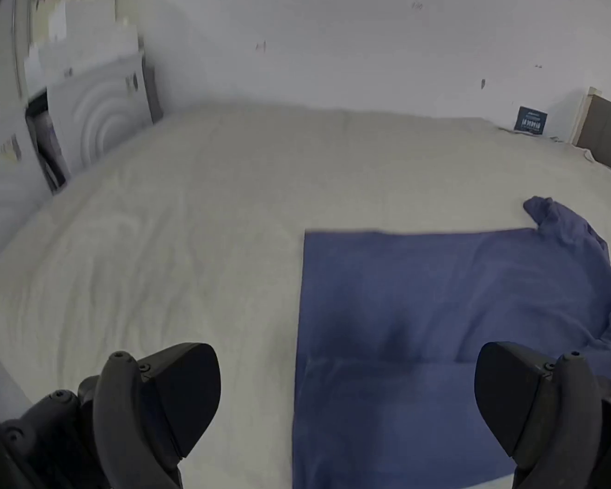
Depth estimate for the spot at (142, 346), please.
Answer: About 29.2cm
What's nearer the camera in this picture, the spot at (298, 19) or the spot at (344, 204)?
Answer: The spot at (344, 204)
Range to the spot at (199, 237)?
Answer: About 42.9cm
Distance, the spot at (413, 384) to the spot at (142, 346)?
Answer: About 33.2cm
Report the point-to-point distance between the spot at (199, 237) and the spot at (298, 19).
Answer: About 98.3cm
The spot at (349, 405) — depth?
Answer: About 23.6cm
